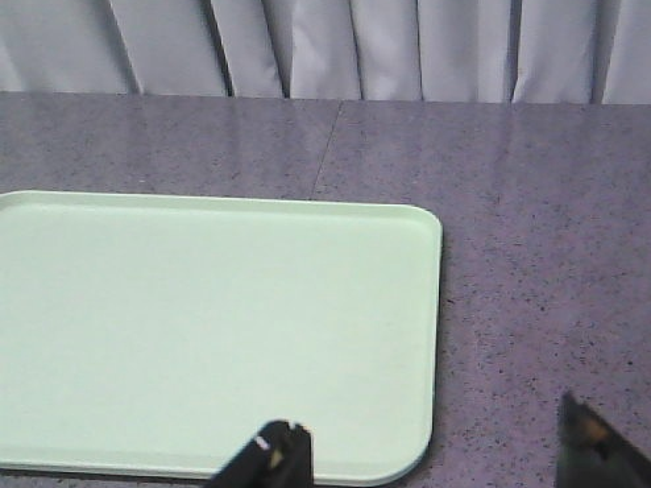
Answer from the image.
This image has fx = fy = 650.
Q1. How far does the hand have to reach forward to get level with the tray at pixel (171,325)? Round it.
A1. In the pointing direction, the distance still to close between the jaws and the tray is 12 inches.

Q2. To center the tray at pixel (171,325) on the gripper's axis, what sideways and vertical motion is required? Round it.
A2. To center the tray at pixel (171,325) on the tool axis, the gripper moves 7 inches to the left and 4 inches down.

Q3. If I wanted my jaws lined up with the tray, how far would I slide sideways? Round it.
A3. Measured sideways from the fingers, the position of the tray is 7 inches to the left.

